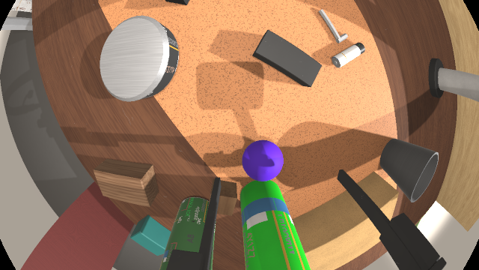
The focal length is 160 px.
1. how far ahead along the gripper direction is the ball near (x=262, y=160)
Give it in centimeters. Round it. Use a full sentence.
The fingertips would draw level with the ball near (x=262, y=160) after a forward move of 2 cm.
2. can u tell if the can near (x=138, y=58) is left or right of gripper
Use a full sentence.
The lateral correction needed for the can near (x=138, y=58) is to the left.
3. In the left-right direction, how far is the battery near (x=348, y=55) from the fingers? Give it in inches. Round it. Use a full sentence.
For the fingers to line up with the battery near (x=348, y=55), the hand should shift 3 in to the right.
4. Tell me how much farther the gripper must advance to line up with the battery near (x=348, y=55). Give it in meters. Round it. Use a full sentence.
Counting only the direction the gripper points, the battery near (x=348, y=55) is ahead of the jaw tips by 0.05 m.
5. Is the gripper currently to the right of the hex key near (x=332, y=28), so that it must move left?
no
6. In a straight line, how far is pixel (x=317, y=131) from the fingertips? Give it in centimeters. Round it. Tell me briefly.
The distance separating pixel (x=317, y=131) from the fingertips is 9 cm.
